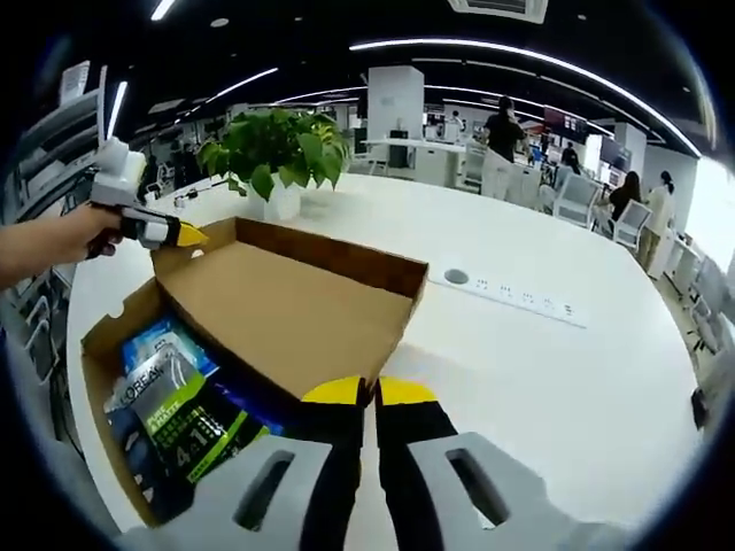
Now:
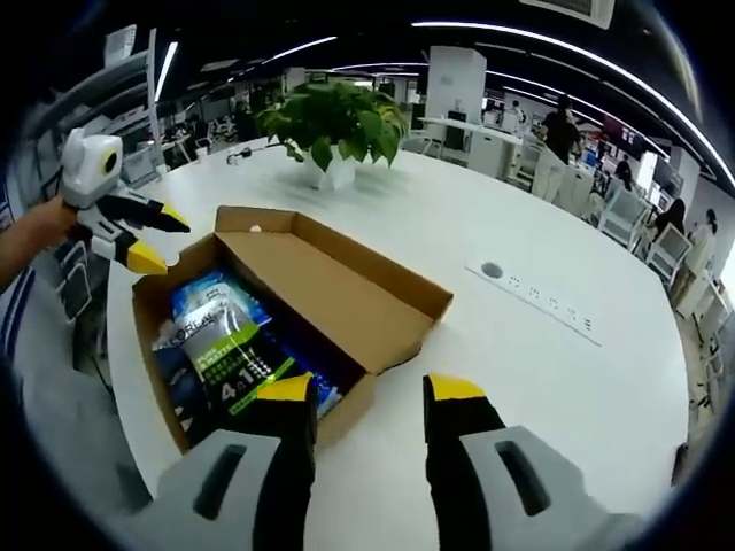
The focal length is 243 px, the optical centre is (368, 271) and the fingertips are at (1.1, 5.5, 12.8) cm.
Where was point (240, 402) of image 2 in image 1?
[197, 467]
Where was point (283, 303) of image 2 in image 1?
[224, 349]
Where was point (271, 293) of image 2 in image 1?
[212, 339]
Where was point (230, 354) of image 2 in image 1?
[179, 412]
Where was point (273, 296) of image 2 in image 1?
[215, 342]
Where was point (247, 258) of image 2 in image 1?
[187, 301]
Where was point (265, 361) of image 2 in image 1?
[216, 417]
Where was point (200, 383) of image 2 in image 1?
[153, 448]
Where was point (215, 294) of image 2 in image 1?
[162, 345]
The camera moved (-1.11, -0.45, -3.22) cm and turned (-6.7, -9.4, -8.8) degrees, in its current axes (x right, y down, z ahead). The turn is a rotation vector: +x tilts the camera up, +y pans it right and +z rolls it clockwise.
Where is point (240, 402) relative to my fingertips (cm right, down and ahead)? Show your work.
Match in image 1: (197, 467)
Lens distortion: too large to triangulate
Depth by eye: about 15.0 cm
Right of the camera: about -10.0 cm
Down from the camera: about 10.2 cm
From the fingertips = (right, down, depth) - fingertips = (-10.0, 10.2, 15.0) - (1.1, 5.5, 12.8) = (-11.1, 4.7, 2.2) cm
Would the fingertips close on that exact spot? no
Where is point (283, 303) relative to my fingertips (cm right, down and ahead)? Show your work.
Match in image 1: (224, 349)
Lens distortion: too large to triangulate
Depth by eye: about 20.9 cm
Right of the camera: about -7.7 cm
Down from the camera: about 2.9 cm
From the fingertips = (right, down, depth) - fingertips = (-7.7, 2.9, 20.9) - (1.1, 5.5, 12.8) = (-8.8, -2.6, 8.1) cm
Would the fingertips close on that exact spot? no
